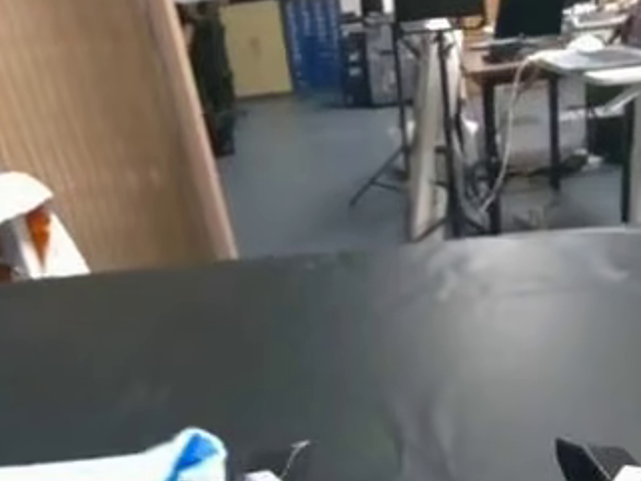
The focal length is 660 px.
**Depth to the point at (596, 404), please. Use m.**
0.36

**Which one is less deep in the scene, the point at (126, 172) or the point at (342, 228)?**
point at (126, 172)

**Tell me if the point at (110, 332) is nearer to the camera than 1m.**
Yes

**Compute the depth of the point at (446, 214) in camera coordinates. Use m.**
2.54

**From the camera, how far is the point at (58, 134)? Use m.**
1.94

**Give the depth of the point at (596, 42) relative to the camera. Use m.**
1.88

